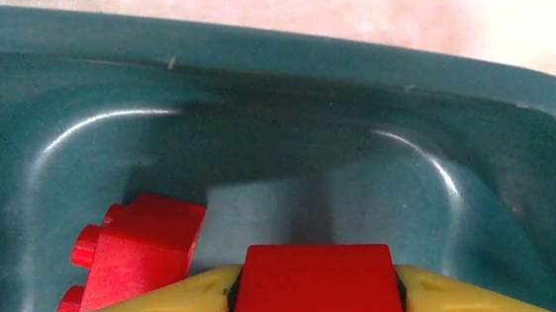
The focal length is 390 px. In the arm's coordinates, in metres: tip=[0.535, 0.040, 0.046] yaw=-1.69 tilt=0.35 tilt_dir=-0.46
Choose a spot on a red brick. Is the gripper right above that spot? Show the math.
Red brick: pixel (315, 286)
Spot straight below the gripper: (319, 284)
Gap right in the picture ≈ -0.003 m
Gap up in the picture ≈ 0.008 m
Picture right, in the arm's axes = (cos(yaw), sin(yaw)) = (cos(-1.69), sin(-1.69)) = (-0.119, -0.993)
Picture up, in the arm's axes = (-sin(yaw), cos(yaw)) = (0.993, -0.119)
Move = gap right × picture right + gap up × picture up = -0.003 × (-0.119, -0.993) + 0.008 × (0.993, -0.119) = (0.008, 0.002) m
New position = tip + move = (0.535, 0.040) + (0.008, 0.002) = (0.543, 0.042) m
Distance to move = √(0.008² + 0.002²) = 0.008 m
Lined up (within 0.02 m)? 0.008 < 0.02, so yes
